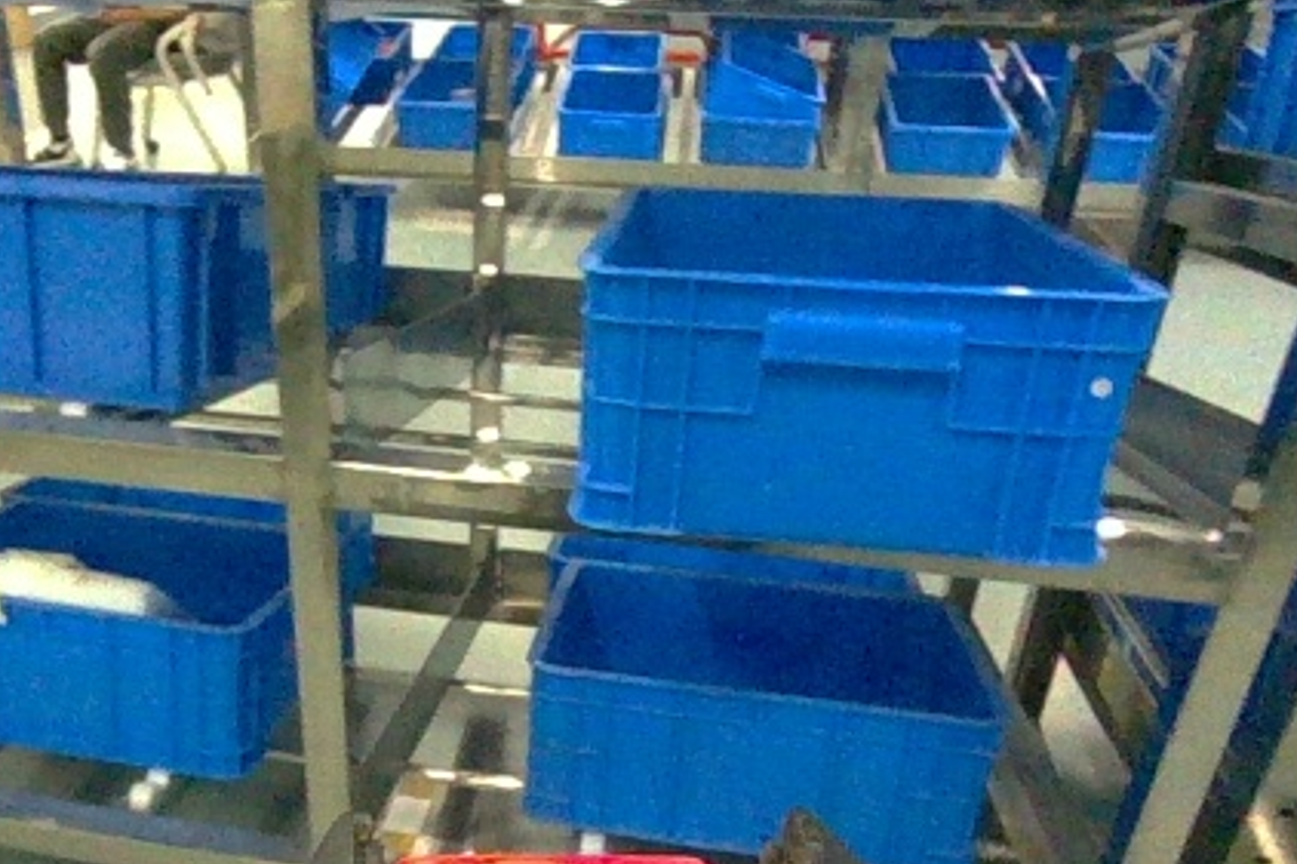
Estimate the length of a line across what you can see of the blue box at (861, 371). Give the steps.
Real size ≈ 30.8 cm
Endpoints: (584, 350), (1130, 392)
Size in pixels = √((1130 − 584)² + (392 − 350)²) = 548 px
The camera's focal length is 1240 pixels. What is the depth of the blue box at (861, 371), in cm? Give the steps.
Depth = focal length × real size / size in pixels = 1240 × 30.8 / 548 = 69.7 cm
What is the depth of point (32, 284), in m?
0.963
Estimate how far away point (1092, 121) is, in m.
1.326
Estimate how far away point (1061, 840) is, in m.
1.198
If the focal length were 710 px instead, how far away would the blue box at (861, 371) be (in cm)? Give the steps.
Depth = focal length × real size / size in pixels = 710 × 30.8 / 548 = 39.9 cm
